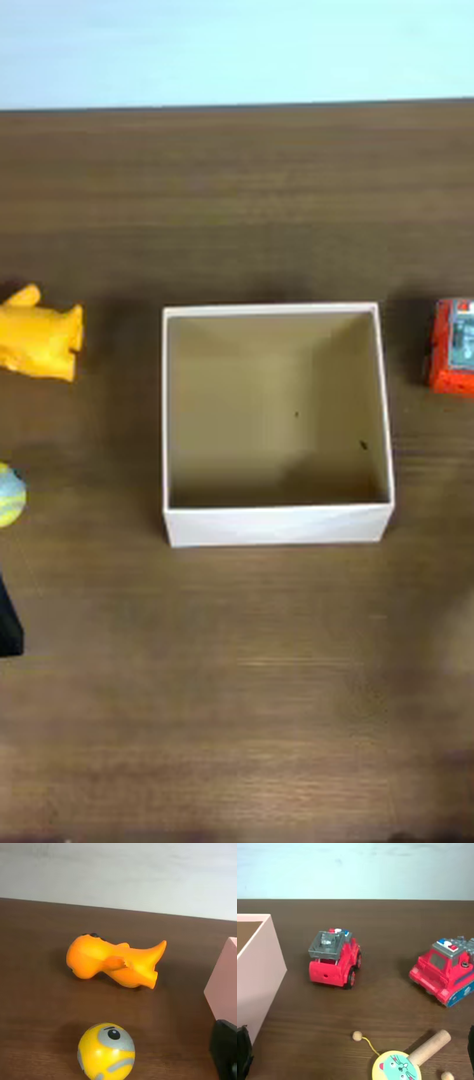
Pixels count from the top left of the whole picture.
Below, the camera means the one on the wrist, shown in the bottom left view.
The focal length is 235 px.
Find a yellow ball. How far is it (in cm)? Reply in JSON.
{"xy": [106, 1050], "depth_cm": 21.8}
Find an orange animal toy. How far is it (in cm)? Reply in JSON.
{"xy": [115, 960], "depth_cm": 32.7}
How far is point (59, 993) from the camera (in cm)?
33.9
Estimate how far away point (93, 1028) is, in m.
0.243
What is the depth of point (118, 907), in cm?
62.2
